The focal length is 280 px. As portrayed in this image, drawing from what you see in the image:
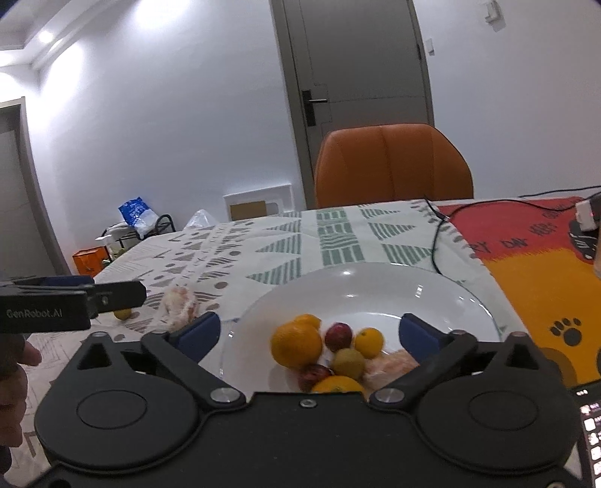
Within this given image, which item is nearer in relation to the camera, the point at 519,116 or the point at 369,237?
the point at 369,237

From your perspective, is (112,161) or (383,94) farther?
(112,161)

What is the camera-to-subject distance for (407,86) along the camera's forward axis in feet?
4.684

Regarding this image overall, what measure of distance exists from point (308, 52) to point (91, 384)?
179.4 cm

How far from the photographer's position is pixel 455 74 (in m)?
1.055

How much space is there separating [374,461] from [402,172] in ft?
2.724

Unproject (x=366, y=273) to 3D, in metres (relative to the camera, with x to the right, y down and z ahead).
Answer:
(0.057, 0.026, 0.269)

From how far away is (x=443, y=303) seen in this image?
0.216 meters

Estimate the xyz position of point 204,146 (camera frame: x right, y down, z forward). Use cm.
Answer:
(-67.9, -65.7, 166.0)

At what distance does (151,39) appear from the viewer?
4.298 feet

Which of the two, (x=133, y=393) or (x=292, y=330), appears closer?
(x=133, y=393)

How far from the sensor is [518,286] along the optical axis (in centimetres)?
25.2

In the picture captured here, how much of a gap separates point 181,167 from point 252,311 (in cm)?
179.7

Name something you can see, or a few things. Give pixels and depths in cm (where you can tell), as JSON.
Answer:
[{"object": "small green fruit", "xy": [349, 362], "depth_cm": 18.2}, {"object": "black cable", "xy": [435, 240]}, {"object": "phone", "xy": [590, 424]}, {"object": "red plum", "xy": [338, 336], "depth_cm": 21.3}, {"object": "peeled pomelo segment", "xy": [391, 366], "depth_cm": 17.2}, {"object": "small yellow-green fruit", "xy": [122, 314]}]

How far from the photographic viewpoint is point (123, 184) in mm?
1782

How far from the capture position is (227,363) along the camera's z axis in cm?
18.4

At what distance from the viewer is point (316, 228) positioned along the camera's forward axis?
0.473m

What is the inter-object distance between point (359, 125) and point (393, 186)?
945 millimetres
